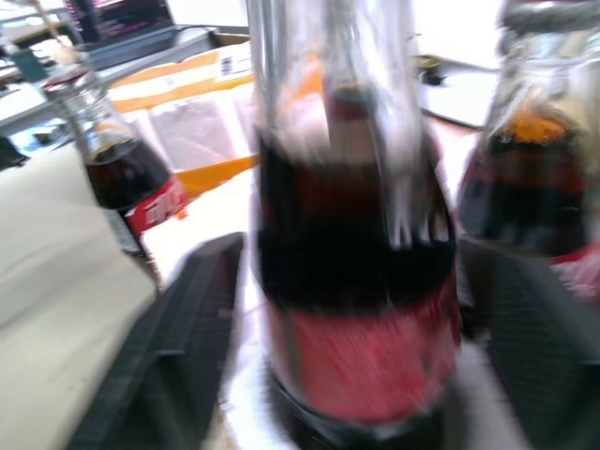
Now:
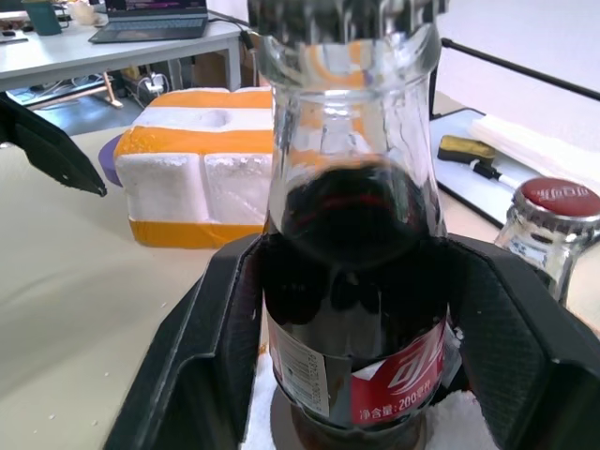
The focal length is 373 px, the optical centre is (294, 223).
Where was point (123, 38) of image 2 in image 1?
[101, 66]
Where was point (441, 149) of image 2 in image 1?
hidden
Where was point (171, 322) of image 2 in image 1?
on the gripper
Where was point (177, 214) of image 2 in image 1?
hidden
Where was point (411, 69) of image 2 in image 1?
moved
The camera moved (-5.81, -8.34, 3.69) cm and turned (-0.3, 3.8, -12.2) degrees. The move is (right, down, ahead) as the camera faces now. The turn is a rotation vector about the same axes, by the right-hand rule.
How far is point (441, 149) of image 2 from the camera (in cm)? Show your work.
In image 1: hidden, so can't triangulate
Estimated depth ≈ 44.1 cm
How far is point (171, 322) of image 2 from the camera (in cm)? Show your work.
In image 1: it moves with the camera, so can't triangulate
Estimated depth ≈ 6.5 cm
